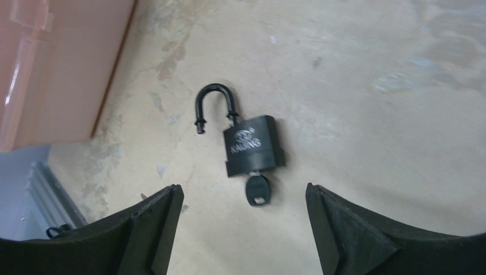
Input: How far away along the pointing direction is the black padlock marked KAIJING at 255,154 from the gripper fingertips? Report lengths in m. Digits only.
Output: 0.056
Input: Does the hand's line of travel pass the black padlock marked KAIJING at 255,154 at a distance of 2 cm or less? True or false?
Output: False
